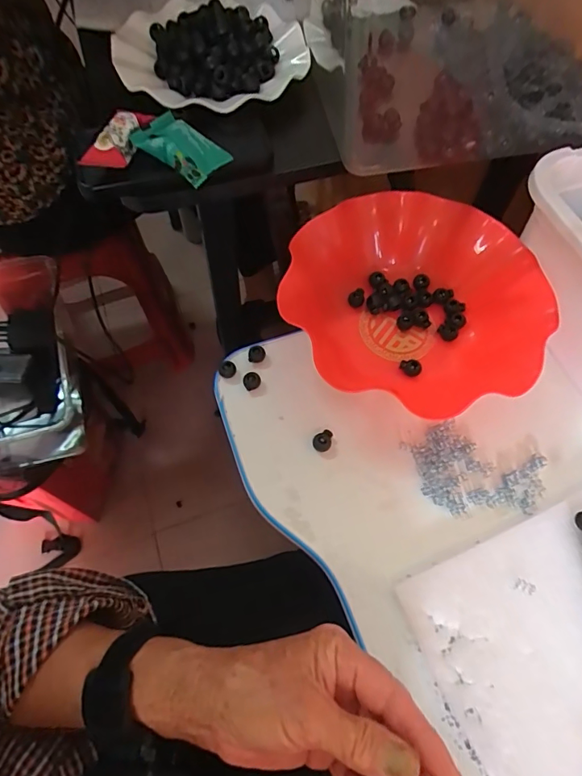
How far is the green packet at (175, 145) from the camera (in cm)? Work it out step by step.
Edges: (134, 130), (207, 179)
Physical size ≈ 7.2 cm
Size in pixels = √((207 - 134)² + (179 - 130)²) = 88 px
Focal length ≈ 460 px
Depth = focal length · physical size / size in pixels = 460 · 7.2 / 88 = 37.6 cm
